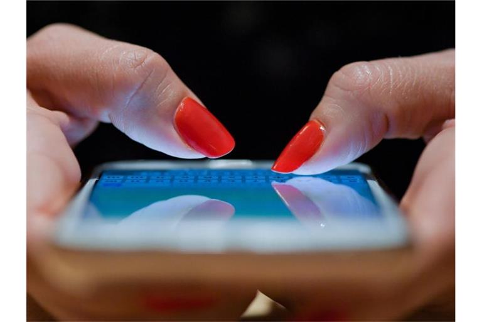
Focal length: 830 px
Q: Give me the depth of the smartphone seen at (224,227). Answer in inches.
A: 6.6 inches
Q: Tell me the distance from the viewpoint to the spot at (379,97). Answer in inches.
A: 8.5 inches
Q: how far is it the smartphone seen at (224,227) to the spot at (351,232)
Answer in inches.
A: 1.0 inches
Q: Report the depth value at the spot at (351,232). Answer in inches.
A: 6.6 inches
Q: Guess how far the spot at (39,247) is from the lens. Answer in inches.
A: 6.6 inches
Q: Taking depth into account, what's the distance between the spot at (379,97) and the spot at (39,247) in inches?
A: 3.8 inches
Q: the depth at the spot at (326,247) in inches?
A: 6.4 inches
